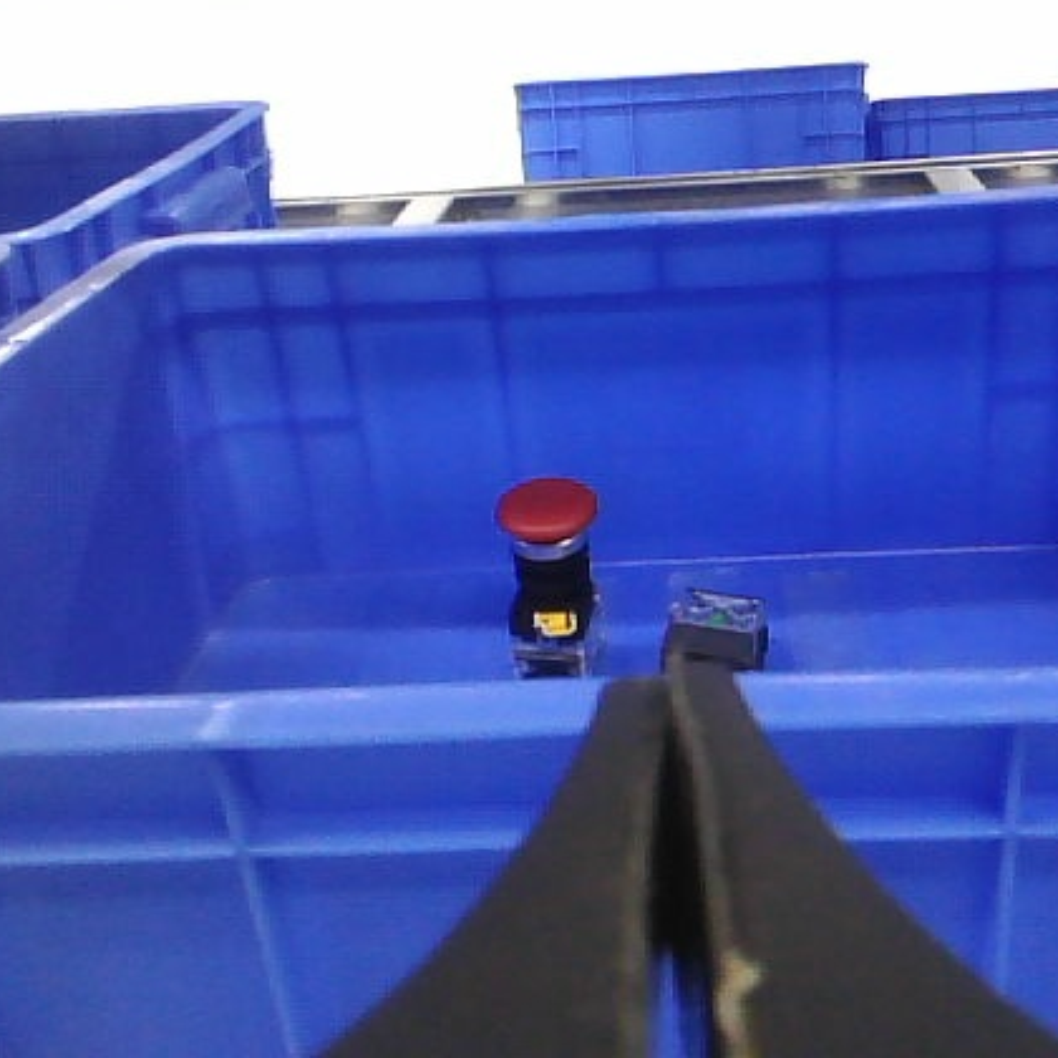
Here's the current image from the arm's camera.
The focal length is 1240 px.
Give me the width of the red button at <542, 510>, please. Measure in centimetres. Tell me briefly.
I'd estimate 4 centimetres.
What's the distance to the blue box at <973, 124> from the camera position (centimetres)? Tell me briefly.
185 centimetres from the camera.
